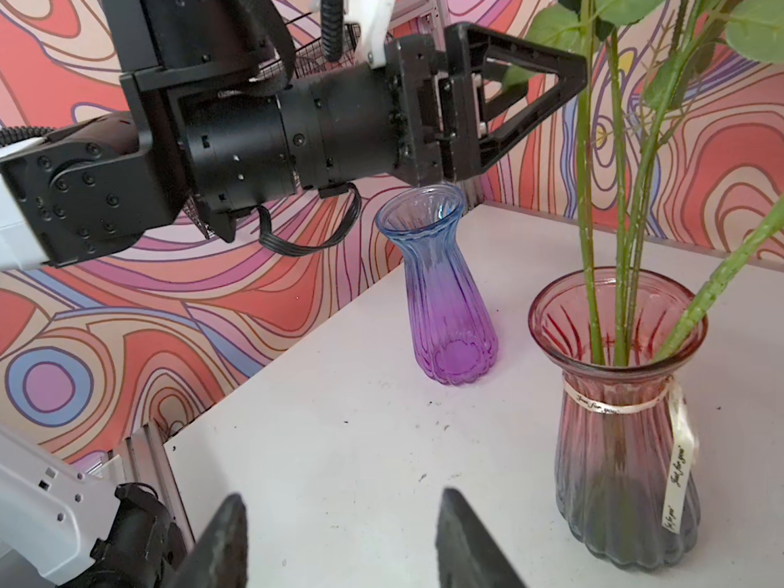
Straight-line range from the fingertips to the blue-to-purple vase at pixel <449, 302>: 44.9cm.
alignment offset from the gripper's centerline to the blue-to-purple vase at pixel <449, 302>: Right 13.7cm, down 19.2cm.
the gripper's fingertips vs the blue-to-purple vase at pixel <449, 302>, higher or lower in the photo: Lower.
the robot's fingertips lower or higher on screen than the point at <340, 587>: Higher.
